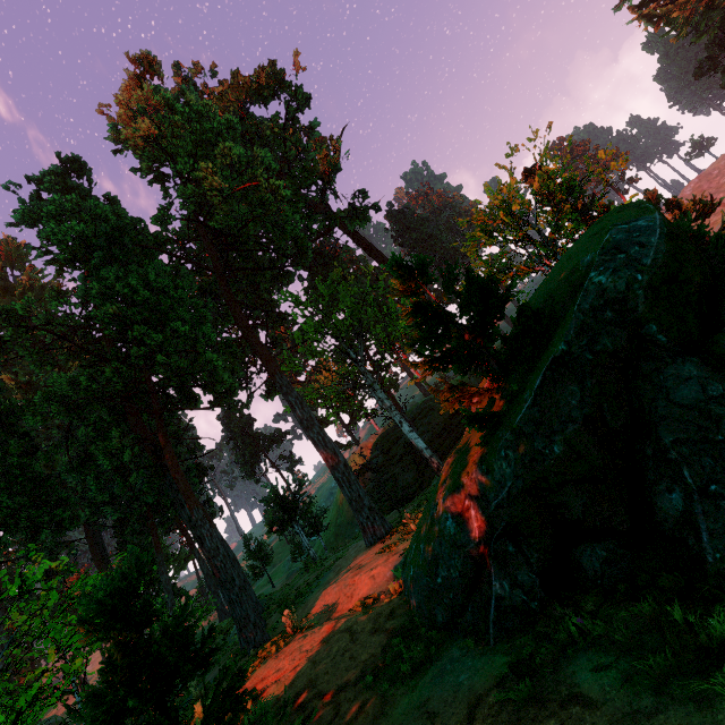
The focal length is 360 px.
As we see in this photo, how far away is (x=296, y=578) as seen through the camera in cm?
2673

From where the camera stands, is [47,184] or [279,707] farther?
[47,184]

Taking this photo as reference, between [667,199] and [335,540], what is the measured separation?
132ft

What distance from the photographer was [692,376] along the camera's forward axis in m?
4.74

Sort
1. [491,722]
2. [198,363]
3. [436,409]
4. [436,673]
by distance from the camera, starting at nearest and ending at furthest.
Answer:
1. [491,722]
2. [436,673]
3. [198,363]
4. [436,409]

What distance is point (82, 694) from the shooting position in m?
3.22

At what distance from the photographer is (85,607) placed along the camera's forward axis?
12.6 ft

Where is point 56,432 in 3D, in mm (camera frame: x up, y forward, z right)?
(-7165, 37281, -31514)

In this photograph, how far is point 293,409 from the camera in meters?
20.4

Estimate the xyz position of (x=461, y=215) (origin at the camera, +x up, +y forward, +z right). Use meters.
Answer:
(26.99, 66.69, 18.23)

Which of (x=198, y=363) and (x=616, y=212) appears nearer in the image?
(x=616, y=212)

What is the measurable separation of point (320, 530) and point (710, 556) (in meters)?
35.5

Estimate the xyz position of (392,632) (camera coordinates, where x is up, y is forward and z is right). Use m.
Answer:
(-5.82, 7.81, 0.65)

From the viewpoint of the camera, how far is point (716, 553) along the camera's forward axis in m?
3.84

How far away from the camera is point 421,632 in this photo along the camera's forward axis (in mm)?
6828

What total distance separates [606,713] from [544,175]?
17.5m

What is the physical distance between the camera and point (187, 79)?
43.7 metres

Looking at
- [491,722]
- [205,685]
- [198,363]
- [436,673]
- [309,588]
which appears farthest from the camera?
[198,363]

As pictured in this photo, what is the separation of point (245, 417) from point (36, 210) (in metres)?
37.4

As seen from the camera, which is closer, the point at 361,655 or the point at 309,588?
the point at 361,655

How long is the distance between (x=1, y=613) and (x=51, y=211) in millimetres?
47758

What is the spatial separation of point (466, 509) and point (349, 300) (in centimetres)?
1839

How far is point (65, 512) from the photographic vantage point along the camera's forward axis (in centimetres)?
1928
